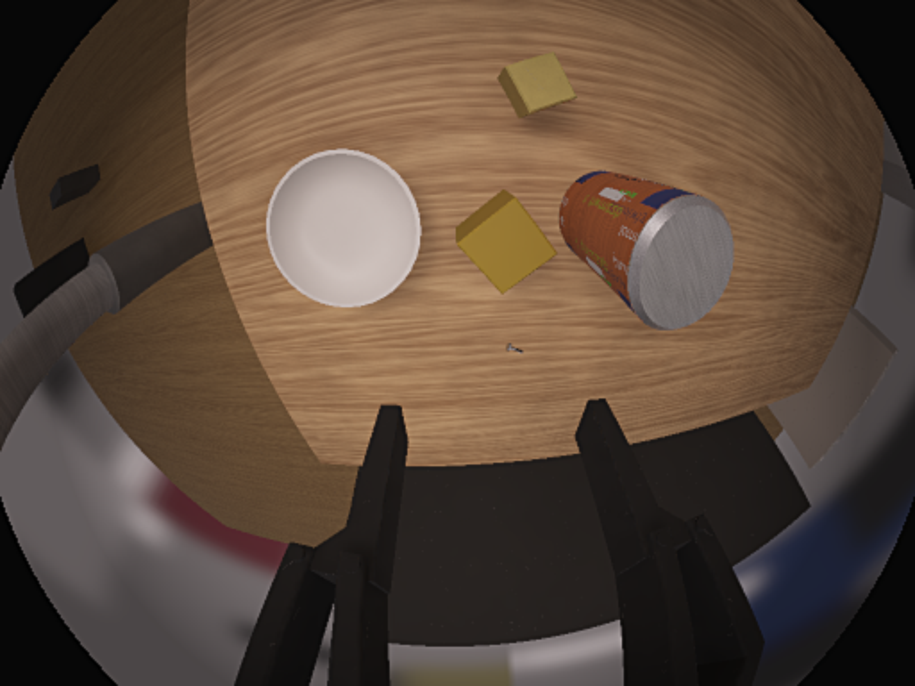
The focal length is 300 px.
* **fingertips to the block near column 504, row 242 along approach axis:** 10.2cm
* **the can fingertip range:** 9.9cm
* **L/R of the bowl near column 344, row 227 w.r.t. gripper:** left
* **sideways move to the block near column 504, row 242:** 1.4cm to the right
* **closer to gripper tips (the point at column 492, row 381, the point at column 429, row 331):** the point at column 429, row 331
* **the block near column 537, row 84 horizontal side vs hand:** right
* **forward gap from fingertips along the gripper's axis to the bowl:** 14.1cm
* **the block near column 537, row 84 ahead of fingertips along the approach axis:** 11.1cm
